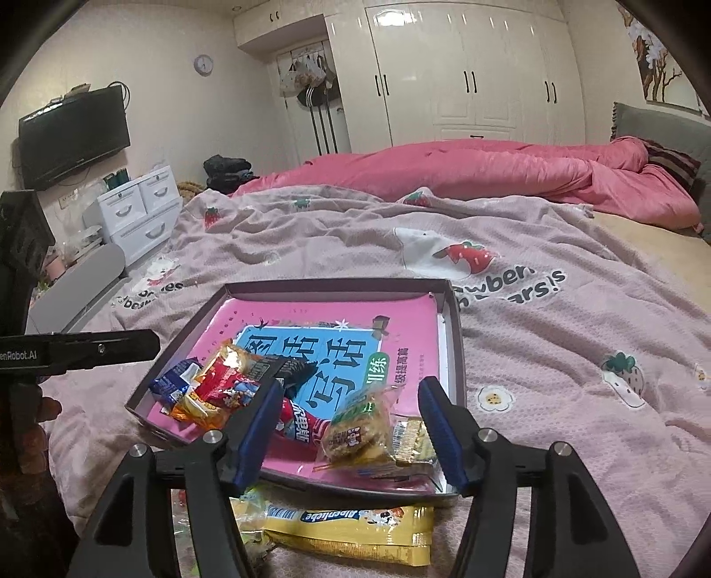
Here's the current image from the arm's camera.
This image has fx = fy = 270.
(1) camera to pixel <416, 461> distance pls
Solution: 0.141 meters
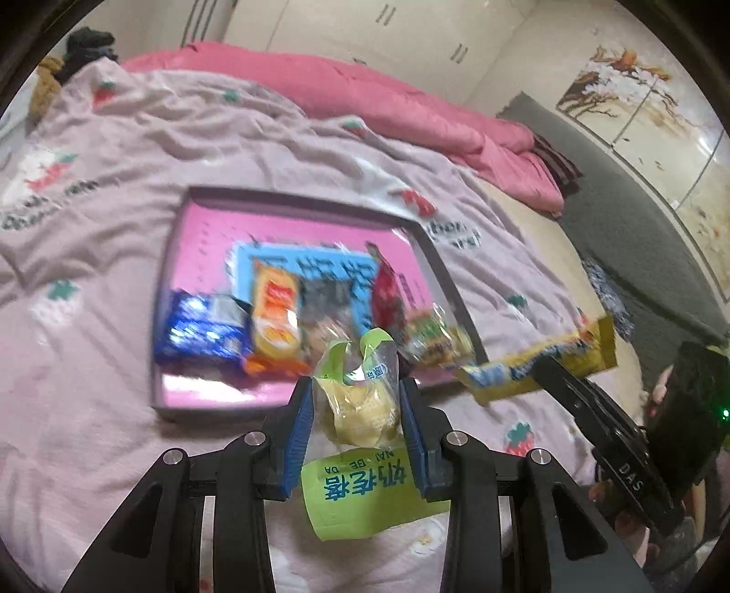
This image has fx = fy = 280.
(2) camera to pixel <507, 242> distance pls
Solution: 0.508 meters
